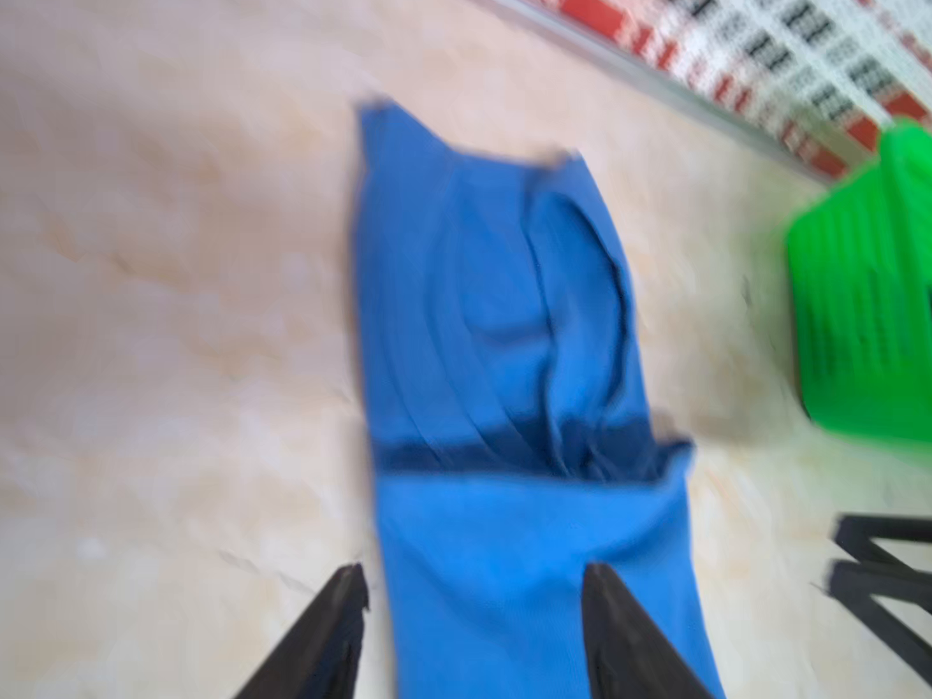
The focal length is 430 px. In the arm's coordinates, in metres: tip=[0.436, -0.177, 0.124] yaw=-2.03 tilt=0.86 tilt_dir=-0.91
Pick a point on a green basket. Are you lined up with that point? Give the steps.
Green basket: pixel (912, 229)
Spot straight below the gripper: (351, 537)
Offset right in the picture ≈ 0.349 m
Offset up in the picture ≈ 0.178 m
Picture right, in the arm's axes = (cos(yaw), sin(yaw)) = (cos(-2.03), sin(-2.03)) = (-0.443, -0.896)
Picture up, in the arm's axes = (-sin(yaw), cos(yaw)) = (0.896, -0.443)
Move = offset right × picture right + offset up × picture up = 0.349 × (-0.443, -0.896) + 0.178 × (0.896, -0.443) = (0.005, -0.392) m
Target = tip + move = (0.436, -0.177) + (0.005, -0.392) = (0.441, -0.569) m
Length of the move = √(0.005² + (-0.392)²) = 0.392 m
Lined up (within 0.02 m)? 0.392 ≥ 0.02, so no
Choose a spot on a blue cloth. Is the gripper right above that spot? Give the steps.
Blue cloth: pixel (483, 415)
Spot straight below the gripper: (351, 537)
Offset right in the picture ≈ 0.060 m
Offset up in the picture ≈ 0.053 m
Picture right, in the arm's axes = (cos(yaw), sin(yaw)) = (cos(-2.03), sin(-2.03)) = (-0.443, -0.896)
Picture up, in the arm's axes = (-sin(yaw), cos(yaw)) = (0.896, -0.443)
Move = offset right × picture right + offset up × picture up = 0.060 × (-0.443, -0.896) + 0.053 × (0.896, -0.443) = (0.021, -0.077) m
Target = tip + move = (0.436, -0.177) + (0.021, -0.077) = (0.457, -0.254) m
Length of the move = √(0.021² + (-0.077)²) = 0.080 m
Lined up (within 0.02 m)? 0.080 ≥ 0.02, so no
